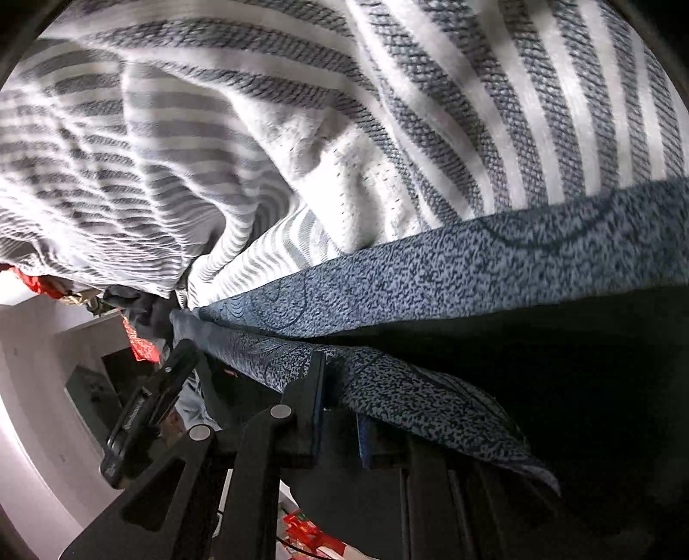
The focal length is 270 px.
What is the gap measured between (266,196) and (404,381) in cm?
13.0

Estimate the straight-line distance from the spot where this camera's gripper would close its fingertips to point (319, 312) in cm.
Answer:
3.1

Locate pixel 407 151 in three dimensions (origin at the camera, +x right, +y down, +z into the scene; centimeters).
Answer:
(2.3, -4.7, 7.8)

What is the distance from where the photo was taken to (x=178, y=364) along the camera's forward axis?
235 millimetres

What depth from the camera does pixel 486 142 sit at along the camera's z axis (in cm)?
6.5

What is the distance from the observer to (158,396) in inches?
7.56

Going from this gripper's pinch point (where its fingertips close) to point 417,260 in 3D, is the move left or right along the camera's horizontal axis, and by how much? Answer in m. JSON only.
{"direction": "right", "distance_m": 0.028}

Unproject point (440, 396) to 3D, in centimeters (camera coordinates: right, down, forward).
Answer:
(3.4, 3.5, 7.7)

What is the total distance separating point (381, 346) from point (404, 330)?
0.070 ft

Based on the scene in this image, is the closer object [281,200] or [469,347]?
[469,347]

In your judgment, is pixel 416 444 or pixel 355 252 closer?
pixel 416 444

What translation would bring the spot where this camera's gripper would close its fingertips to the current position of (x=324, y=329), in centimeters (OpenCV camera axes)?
(-0.9, -1.5, 1.7)

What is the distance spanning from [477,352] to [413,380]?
28mm

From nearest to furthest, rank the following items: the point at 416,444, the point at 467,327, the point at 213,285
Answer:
the point at 416,444, the point at 467,327, the point at 213,285

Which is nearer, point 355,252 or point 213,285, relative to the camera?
point 355,252

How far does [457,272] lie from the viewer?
8.4 cm

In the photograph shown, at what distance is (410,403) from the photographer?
0.254ft

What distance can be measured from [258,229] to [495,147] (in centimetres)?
16.3

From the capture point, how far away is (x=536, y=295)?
6.4 centimetres

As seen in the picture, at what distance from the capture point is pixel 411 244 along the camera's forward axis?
0.097 meters

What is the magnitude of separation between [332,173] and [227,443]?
10.6 centimetres

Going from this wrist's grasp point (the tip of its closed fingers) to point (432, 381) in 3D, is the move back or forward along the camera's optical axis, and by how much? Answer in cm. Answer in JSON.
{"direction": "back", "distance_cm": 4.3}

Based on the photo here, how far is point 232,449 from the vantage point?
6.6cm

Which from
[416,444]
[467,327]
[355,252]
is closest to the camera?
[416,444]

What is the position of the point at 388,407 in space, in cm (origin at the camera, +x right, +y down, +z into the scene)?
(1.6, 3.8, 7.9)

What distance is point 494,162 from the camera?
2.60 inches
